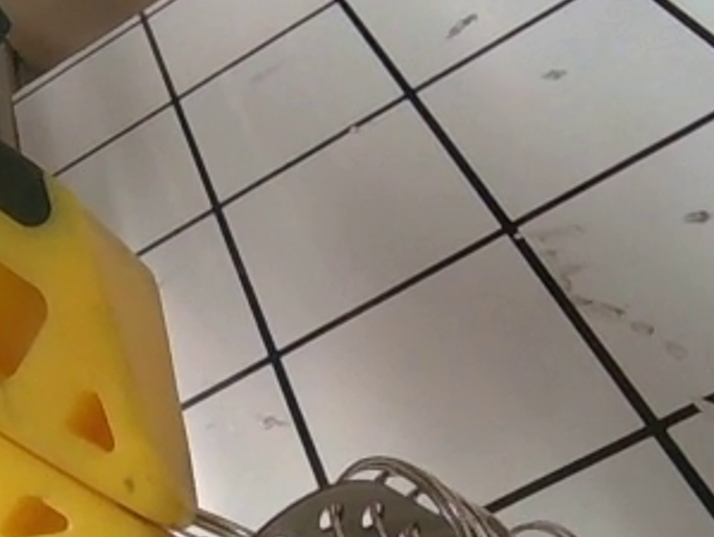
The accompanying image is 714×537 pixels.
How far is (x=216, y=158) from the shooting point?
460 millimetres

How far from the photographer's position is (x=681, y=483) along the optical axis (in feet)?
0.915

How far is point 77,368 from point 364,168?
32.5 cm

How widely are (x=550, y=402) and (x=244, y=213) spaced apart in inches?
6.85

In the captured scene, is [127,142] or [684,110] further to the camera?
[127,142]

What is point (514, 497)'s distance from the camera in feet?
0.964

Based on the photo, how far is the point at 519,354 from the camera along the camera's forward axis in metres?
0.326

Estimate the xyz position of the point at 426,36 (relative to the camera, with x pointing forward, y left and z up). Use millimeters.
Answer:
(456, -30, 106)

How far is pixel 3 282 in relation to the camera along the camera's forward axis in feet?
0.317

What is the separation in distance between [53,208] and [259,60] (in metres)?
0.414

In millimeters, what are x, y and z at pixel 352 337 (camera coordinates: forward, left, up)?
(357, 2, -26)

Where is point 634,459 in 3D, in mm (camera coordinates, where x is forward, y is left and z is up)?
(289, -81, -57)

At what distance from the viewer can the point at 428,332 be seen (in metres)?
0.346

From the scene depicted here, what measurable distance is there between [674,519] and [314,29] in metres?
0.314

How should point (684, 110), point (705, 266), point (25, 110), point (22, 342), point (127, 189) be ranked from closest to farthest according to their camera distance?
point (22, 342) → point (705, 266) → point (684, 110) → point (127, 189) → point (25, 110)

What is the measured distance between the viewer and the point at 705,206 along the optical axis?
0.337 m

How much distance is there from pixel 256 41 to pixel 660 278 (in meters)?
0.269

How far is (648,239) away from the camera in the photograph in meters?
0.338

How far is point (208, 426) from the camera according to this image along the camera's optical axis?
0.355m

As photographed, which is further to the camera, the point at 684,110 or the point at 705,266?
the point at 684,110

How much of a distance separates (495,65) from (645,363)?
0.167 m

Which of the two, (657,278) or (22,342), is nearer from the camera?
(22,342)

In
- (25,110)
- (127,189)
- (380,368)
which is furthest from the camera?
(25,110)
